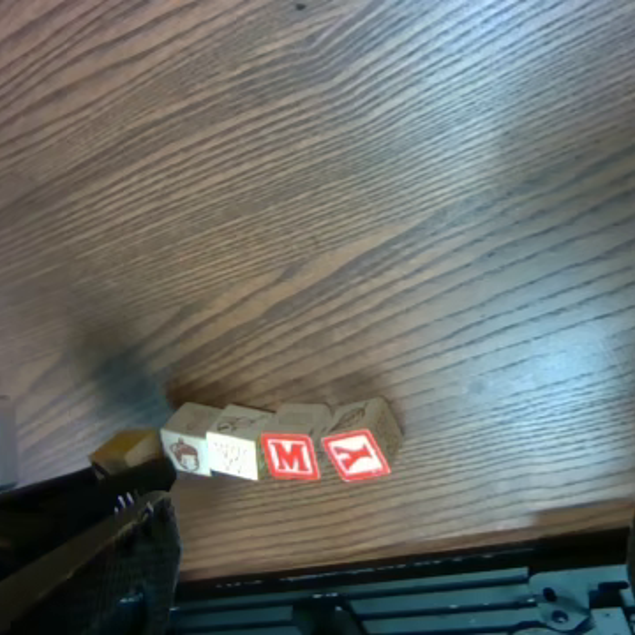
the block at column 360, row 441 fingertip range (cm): 21
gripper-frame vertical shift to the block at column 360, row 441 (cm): down: 11
